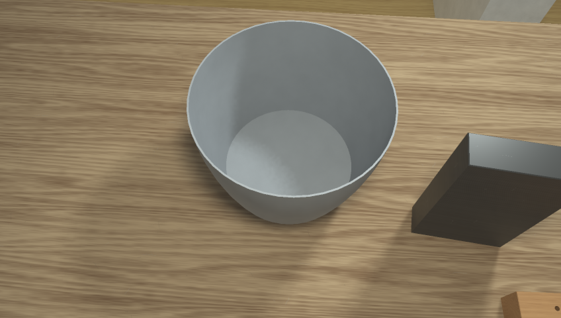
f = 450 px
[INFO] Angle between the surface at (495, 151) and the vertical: 90 degrees
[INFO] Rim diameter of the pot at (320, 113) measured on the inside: 20.0 centimeters
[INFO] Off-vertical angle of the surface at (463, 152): 0 degrees
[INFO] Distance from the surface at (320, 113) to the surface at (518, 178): 26.7 centimeters
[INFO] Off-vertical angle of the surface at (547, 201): 0 degrees
